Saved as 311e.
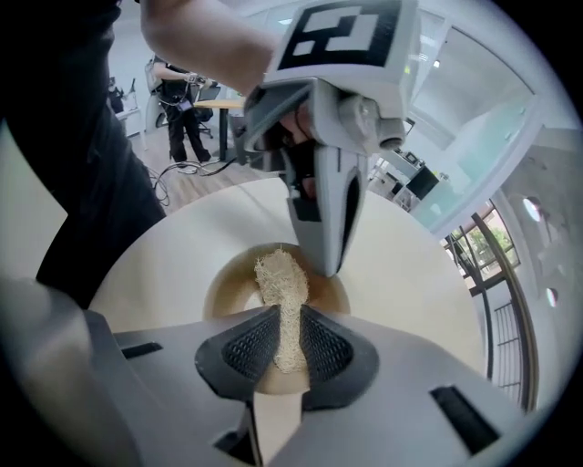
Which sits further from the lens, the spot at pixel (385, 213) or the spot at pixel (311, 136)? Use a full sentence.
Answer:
Of the two, the spot at pixel (311, 136) and the spot at pixel (385, 213), the farther is the spot at pixel (385, 213).
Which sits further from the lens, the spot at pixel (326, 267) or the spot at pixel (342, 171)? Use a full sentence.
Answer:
Ranking the spot at pixel (342, 171) and the spot at pixel (326, 267) by depth, the farther comes out as the spot at pixel (326, 267).
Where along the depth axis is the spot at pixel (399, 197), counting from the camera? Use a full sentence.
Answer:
The distance from the camera to the spot at pixel (399, 197) is 227.5 centimeters.
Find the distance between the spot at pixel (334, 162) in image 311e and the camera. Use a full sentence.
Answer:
The range from the camera to the spot at pixel (334, 162) in image 311e is 8.9 centimeters.
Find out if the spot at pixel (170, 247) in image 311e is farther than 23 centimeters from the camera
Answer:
no
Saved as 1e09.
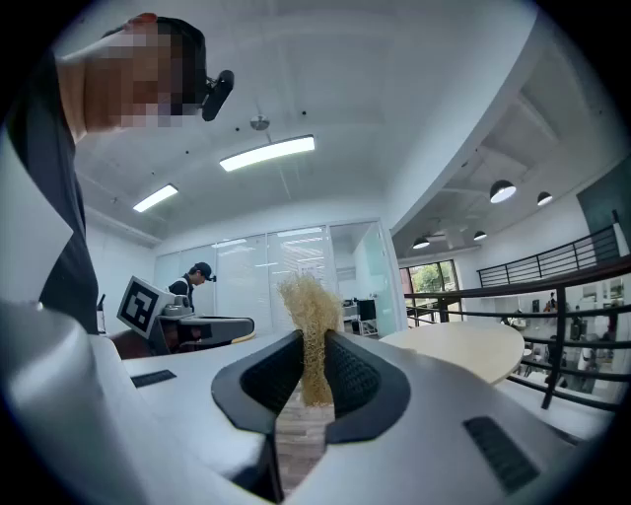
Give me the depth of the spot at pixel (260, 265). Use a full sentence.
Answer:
The depth of the spot at pixel (260, 265) is 239.4 centimeters.
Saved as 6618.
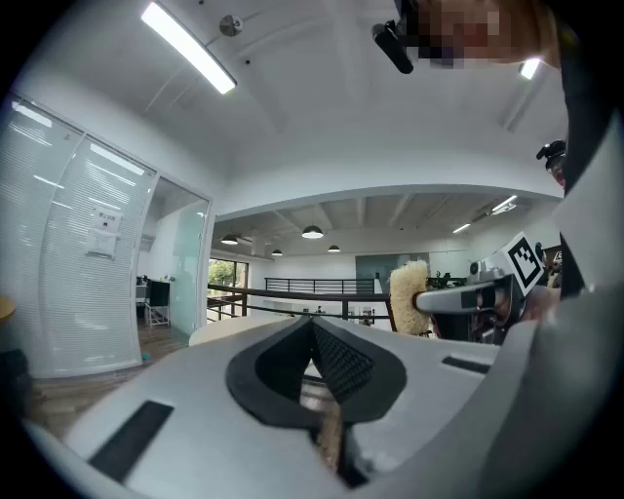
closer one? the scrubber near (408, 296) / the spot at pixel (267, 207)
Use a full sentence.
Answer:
Of the scrubber near (408, 296) and the spot at pixel (267, 207), the lower depth value goes to the scrubber near (408, 296).
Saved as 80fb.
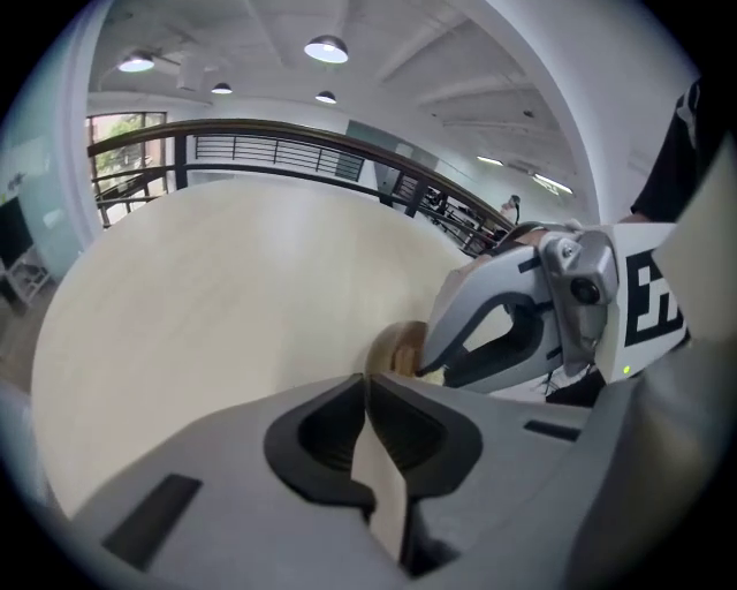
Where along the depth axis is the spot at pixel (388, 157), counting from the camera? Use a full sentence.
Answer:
Looking through the camera, the spot at pixel (388, 157) is about 75.8 centimeters away.
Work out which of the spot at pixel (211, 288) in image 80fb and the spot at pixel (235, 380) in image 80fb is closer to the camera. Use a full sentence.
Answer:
Of the spot at pixel (211, 288) in image 80fb and the spot at pixel (235, 380) in image 80fb, the camera is closer to the spot at pixel (235, 380) in image 80fb.
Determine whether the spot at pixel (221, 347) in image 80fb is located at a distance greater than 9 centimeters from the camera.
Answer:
yes
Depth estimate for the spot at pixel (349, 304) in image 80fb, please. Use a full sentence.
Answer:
The camera is separated from the spot at pixel (349, 304) in image 80fb by 21.8 centimeters.
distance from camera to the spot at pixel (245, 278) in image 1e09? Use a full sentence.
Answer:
By my estimate, the spot at pixel (245, 278) in image 1e09 is 236.0 centimeters from the camera.
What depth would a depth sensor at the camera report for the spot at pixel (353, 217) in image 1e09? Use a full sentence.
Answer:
The depth at the spot at pixel (353, 217) in image 1e09 is 249.0 centimeters.
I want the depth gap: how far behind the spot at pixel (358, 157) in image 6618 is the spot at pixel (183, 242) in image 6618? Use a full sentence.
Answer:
Compared with the spot at pixel (358, 157) in image 6618, the spot at pixel (183, 242) in image 6618 is farther from the lens by 43.0 centimeters.
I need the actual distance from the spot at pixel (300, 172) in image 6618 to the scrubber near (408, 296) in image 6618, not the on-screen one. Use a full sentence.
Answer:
From the spot at pixel (300, 172) in image 6618 to the scrubber near (408, 296) in image 6618 it is 199.6 centimeters.
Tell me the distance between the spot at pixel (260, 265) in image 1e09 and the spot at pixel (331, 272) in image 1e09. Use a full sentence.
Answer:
distance from the spot at pixel (260, 265) in image 1e09 to the spot at pixel (331, 272) in image 1e09 is roughly 118.3 centimeters
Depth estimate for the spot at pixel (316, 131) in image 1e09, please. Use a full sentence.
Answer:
The spot at pixel (316, 131) in image 1e09 is at a depth of 192.8 centimeters.
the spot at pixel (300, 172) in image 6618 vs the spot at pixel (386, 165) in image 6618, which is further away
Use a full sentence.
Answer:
As for the spot at pixel (300, 172) in image 6618 and the spot at pixel (386, 165) in image 6618, the farther away is the spot at pixel (300, 172) in image 6618.
